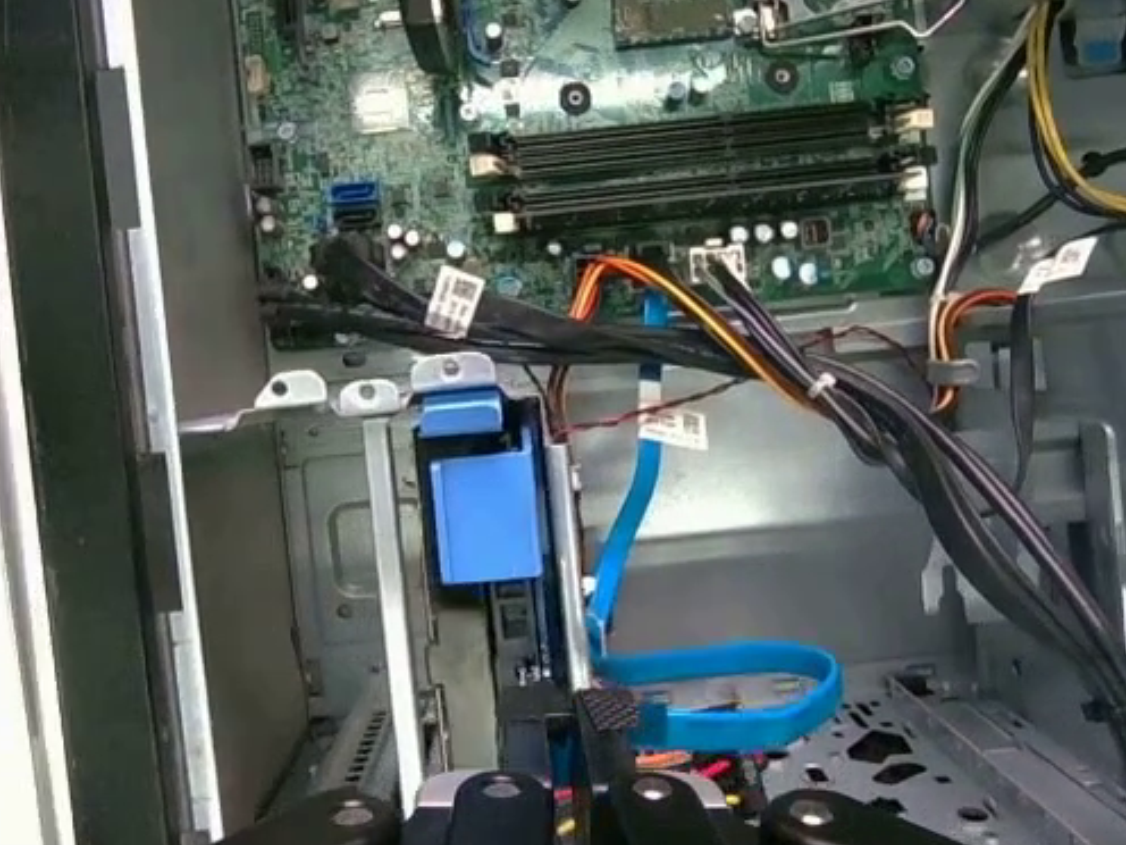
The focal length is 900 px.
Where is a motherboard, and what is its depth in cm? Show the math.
Pixel: (516, 71)
Opposite edges: (241, 68), (920, 68)
Apparent size = 920 - 241 = 679 px
Physical size ≈ 24.6 cm
Depth = focal length · physical size / apparent size = 900 · 24.6 / 679 = 32.6 cm
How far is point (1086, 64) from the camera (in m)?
0.333
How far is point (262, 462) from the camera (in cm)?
32.4
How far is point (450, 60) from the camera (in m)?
0.298
